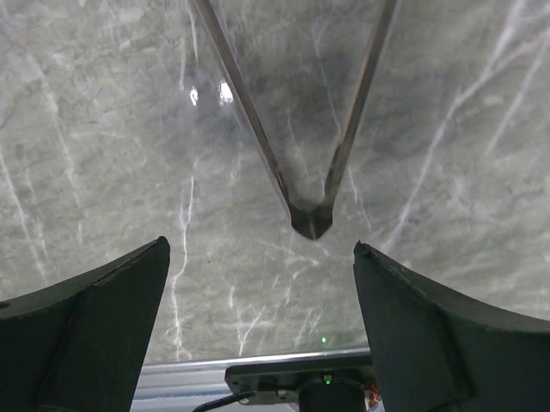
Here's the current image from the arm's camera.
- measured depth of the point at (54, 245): 23 cm.
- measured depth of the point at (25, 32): 15 cm.
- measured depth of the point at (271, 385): 34 cm.
